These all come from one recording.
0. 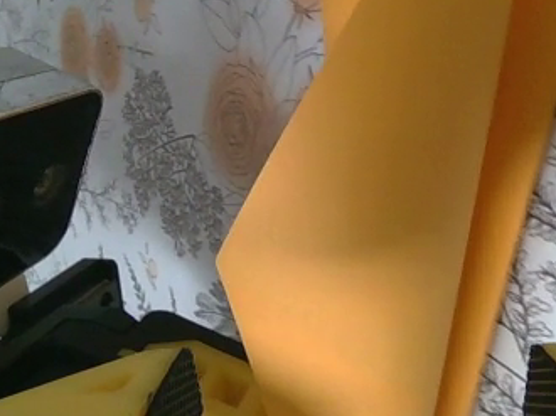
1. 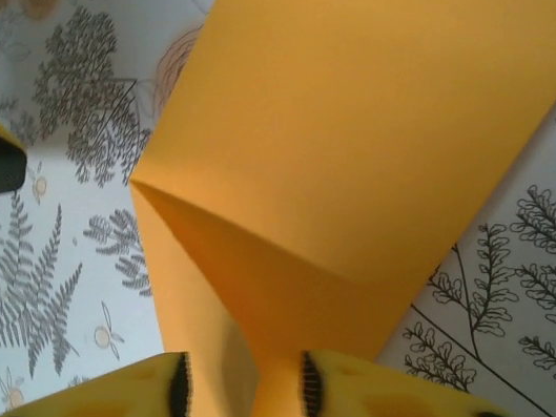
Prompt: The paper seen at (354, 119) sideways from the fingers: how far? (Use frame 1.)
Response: right 30mm

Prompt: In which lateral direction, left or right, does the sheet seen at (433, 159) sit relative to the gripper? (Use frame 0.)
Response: right

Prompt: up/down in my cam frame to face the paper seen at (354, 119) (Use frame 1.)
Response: up

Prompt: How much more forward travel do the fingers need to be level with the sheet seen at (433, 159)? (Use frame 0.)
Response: 24mm

